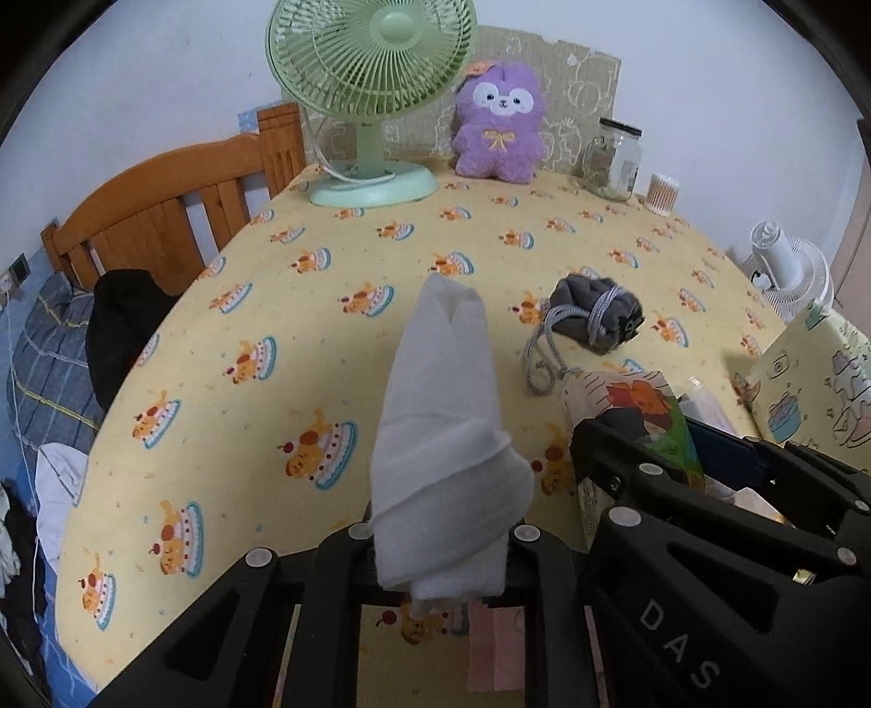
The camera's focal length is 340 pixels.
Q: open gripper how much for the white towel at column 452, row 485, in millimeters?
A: about 26 millimeters
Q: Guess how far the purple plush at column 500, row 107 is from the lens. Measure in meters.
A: about 0.358 meters
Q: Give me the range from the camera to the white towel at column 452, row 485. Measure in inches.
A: about 2.3 inches
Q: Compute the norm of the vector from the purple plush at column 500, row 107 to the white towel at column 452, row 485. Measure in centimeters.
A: about 51.7 centimeters
